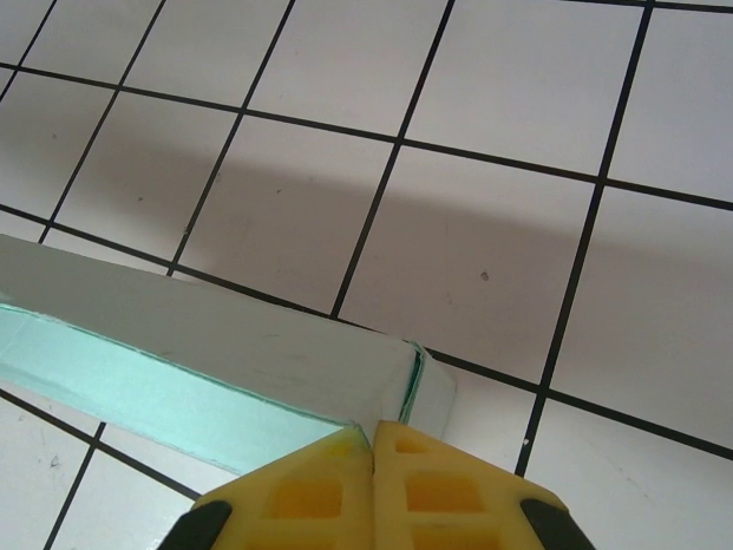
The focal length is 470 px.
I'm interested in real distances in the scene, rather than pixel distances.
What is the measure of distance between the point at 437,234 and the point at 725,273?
12.1 cm

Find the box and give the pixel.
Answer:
(221, 334)

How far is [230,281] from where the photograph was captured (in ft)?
0.808

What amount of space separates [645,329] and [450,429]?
0.091 m

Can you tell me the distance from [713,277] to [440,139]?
5.35 inches

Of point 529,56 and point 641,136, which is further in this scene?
point 529,56

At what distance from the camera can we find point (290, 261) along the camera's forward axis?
24.1 centimetres

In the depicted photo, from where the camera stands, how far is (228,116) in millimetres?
278

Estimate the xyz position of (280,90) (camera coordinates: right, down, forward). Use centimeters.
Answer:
(-5.1, -10.9, 27.4)

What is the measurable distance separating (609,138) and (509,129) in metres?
0.046

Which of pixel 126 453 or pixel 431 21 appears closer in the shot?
pixel 126 453

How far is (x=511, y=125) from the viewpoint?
233 millimetres

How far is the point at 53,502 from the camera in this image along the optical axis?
23.4cm

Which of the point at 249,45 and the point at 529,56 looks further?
the point at 249,45

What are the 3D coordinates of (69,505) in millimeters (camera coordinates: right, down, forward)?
(-151, 117, 232)

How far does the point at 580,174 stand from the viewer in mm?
218

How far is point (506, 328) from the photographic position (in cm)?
20.7

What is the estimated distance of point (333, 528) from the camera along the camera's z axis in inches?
2.27
